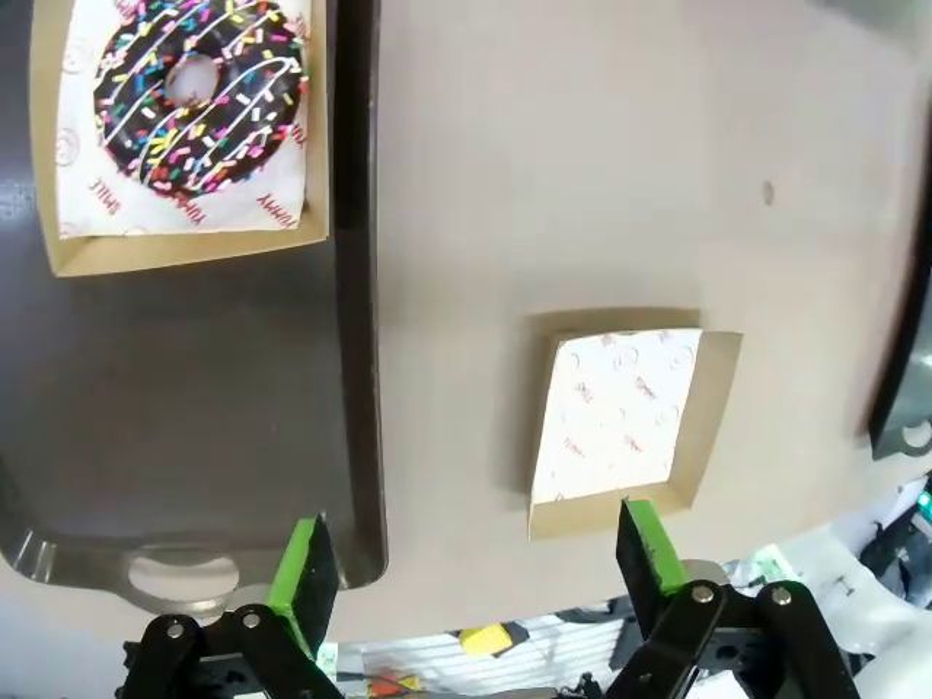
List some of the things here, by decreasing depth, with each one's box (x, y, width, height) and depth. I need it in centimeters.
yellow plastic object: [459, 623, 54, 32], 60.6 cm
dark metal baking tray: [868, 121, 64, 339], 42.5 cm
cardboard food tray: [529, 309, 214, 231], 33.5 cm
white printed paper liner: [532, 329, 170, 173], 33.4 cm
dark metal baking tray: [0, 0, 387, 615], 26.6 cm
white printed paper liner: [55, 0, 255, 237], 18.7 cm
chocolate sprinkle donut: [93, 0, 214, 200], 17.5 cm
cardboard food tray: [29, 0, 302, 277], 15.6 cm

